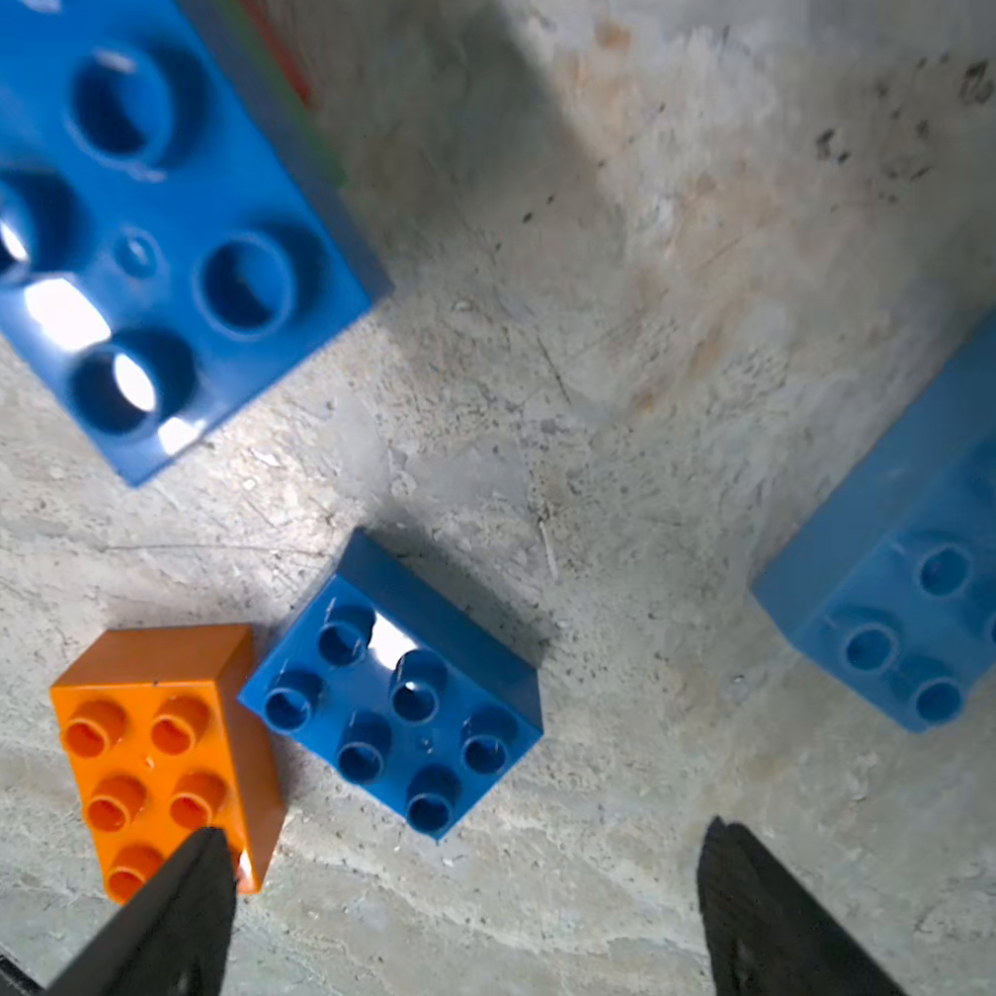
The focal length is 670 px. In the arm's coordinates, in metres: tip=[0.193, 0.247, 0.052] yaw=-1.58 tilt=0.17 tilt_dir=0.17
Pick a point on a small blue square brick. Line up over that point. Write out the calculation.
Small blue square brick: at (395, 708)
Going straight down, the gripper lands at: (455, 729)
Offset right in the picture ≈ -0.010 m
Offset up in the picture ≈ 0.006 m
Picture right, in the arm's axes = (cos(yaw), sin(yaw)) = (cos(-1.58), sin(-1.58)) = (-0.009, -1.000)
Picture up, in the arm's axes = (-sin(yaw), cos(yaw)) = (1.000, -0.009)
Move = offset right × picture right + offset up × picture up = -0.010 × (-0.009, -1.000) + 0.006 × (1.000, -0.009) = (0.006, 0.010) m
New position = tip + move = (0.193, 0.247) + (0.006, 0.010) = (0.199, 0.257) m
Length of the move = √(0.006² + 0.010²) = 0.012 m
Lined up already (within 0.02 m)? 0.012 < 0.02, so yes
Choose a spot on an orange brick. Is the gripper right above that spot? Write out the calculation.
Orange brick: at (170, 752)
Going straight down, the gripper lands at: (455, 729)
Offset right in the picture ≈ -0.052 m
Offset up in the picture ≈ -0.003 m
Picture right, in the arm's axes = (cos(yaw), sin(yaw)) = (cos(-1.58), sin(-1.58)) = (-0.009, -1.000)
Picture up, in the arm's axes = (-sin(yaw), cos(yaw)) = (1.000, -0.009)
Move = offset right × picture right + offset up × picture up = -0.052 × (-0.009, -1.000) + (-0.003) × (1.000, -0.009) = (-0.003, 0.052) m
New position = tip + move = (0.193, 0.247) + (-0.003, 0.052) = (0.190, 0.299) m
Length of the move = √((-0.003)² + 0.052²) = 0.052 m
Lined up (within 0.02 m)? 0.052 ≥ 0.02, so no
